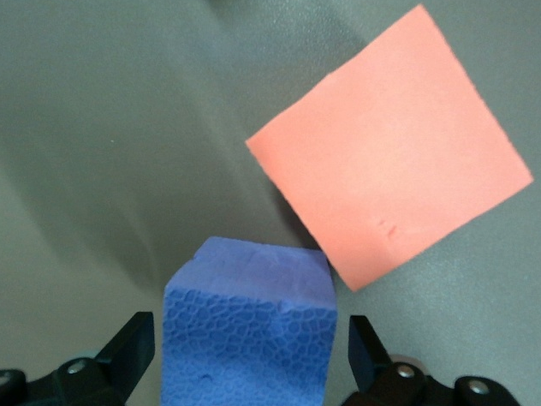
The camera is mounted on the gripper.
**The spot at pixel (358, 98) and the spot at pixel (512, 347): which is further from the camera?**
the spot at pixel (512, 347)

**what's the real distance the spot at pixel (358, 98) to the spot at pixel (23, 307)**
0.210 m

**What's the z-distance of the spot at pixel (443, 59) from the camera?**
0.090 m

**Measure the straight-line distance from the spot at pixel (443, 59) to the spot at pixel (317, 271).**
0.087 m

